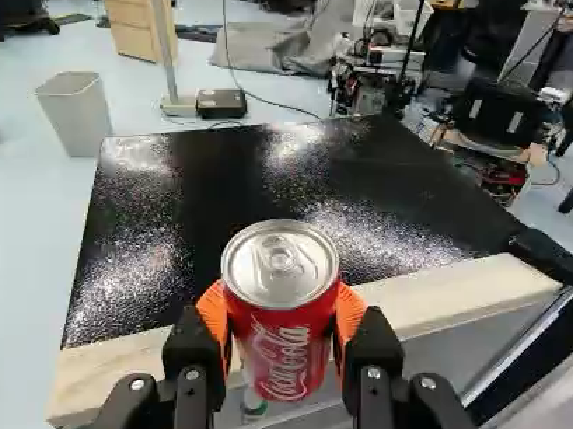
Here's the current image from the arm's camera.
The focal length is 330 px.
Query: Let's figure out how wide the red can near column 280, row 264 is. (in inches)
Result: 2.0
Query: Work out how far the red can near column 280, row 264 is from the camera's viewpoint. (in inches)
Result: 6.5
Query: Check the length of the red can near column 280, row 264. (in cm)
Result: 10.9
